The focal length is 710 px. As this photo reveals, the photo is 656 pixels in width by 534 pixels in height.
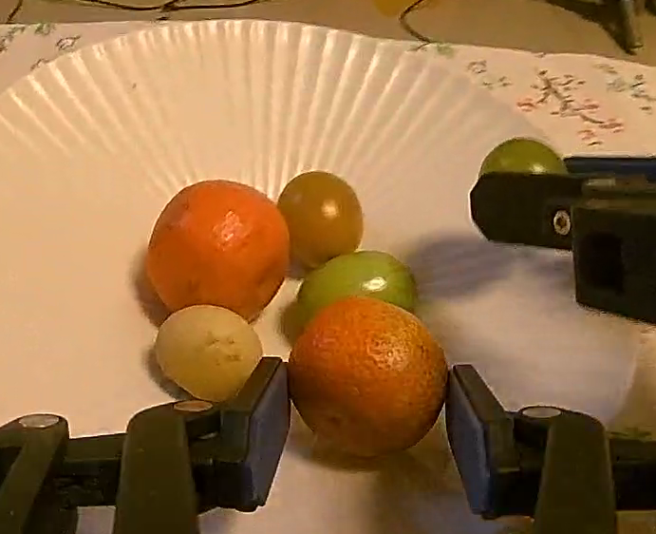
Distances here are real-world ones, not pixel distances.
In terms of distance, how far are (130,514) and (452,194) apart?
188mm

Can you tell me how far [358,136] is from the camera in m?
0.257

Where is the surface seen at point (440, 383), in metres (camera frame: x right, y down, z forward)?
(0.024, 0.025, 0.152)

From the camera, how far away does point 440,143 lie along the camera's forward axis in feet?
0.826

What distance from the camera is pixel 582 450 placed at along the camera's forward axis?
0.090 meters

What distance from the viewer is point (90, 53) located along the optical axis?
233 millimetres

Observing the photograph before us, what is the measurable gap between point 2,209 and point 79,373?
58mm

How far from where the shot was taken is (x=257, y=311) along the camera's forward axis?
20.1cm

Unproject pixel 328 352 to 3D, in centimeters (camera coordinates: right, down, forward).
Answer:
(0.0, 1.8, 15.1)

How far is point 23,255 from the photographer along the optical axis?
0.191m

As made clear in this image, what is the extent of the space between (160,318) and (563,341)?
11.6cm

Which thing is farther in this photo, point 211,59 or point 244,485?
point 211,59

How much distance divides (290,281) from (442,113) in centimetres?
8.7

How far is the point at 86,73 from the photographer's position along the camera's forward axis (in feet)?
0.758

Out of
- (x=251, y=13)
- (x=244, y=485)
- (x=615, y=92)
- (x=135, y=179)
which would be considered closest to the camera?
(x=244, y=485)

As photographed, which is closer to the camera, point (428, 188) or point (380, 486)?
point (380, 486)

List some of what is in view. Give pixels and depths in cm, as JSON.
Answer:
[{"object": "orange", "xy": [369, 373], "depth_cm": 14.7}]

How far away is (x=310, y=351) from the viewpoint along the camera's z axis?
153mm
